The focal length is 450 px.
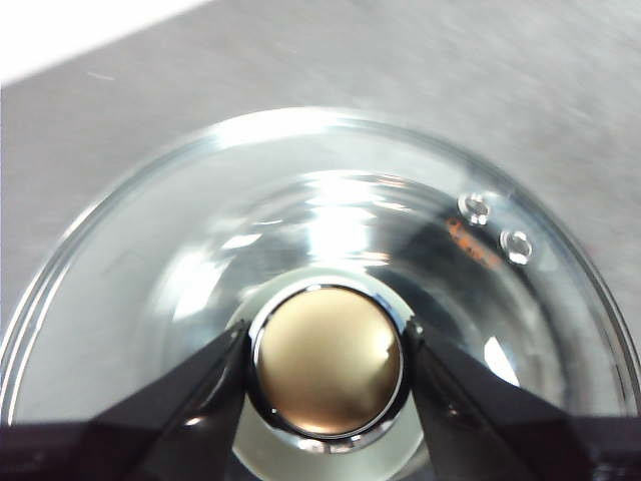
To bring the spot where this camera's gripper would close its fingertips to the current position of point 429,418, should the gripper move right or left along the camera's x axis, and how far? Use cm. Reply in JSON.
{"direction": "right", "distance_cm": 2.3}

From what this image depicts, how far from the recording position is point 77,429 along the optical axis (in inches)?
2.22

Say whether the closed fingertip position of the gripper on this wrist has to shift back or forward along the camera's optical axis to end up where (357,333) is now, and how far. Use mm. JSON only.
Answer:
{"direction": "back", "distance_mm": 19}

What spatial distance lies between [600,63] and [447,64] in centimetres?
18.8

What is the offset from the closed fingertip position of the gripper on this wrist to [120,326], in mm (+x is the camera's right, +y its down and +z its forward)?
(-169, 42, 240)

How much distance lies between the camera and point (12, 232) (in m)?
0.43

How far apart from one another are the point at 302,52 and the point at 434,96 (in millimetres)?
167

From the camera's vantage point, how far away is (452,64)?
0.55 m

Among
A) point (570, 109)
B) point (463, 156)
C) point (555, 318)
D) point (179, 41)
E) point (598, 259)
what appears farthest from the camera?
point (179, 41)

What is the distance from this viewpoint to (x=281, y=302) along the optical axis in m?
0.12

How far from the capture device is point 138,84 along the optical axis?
527 millimetres

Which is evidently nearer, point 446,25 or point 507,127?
point 507,127

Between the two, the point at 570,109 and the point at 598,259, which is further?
the point at 570,109

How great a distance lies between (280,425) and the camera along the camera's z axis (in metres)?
0.11

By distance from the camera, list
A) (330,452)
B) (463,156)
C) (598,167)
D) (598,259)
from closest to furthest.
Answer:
1. (330,452)
2. (463,156)
3. (598,259)
4. (598,167)

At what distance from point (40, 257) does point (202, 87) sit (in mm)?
249

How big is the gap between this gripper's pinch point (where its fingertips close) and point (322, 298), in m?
0.02

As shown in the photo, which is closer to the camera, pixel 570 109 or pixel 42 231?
pixel 42 231

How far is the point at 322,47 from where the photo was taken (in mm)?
557

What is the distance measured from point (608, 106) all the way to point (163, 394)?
58.6 cm

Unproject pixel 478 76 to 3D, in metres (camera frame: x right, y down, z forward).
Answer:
(0.177, -0.194, 0.539)

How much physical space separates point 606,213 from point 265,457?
1.476ft

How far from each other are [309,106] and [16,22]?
32.4 cm

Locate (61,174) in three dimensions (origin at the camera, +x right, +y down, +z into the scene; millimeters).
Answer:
(-272, -68, 466)

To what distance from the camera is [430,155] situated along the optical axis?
0.740 feet

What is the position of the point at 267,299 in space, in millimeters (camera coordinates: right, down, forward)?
(-16, 15, 120)

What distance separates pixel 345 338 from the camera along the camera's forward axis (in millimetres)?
113
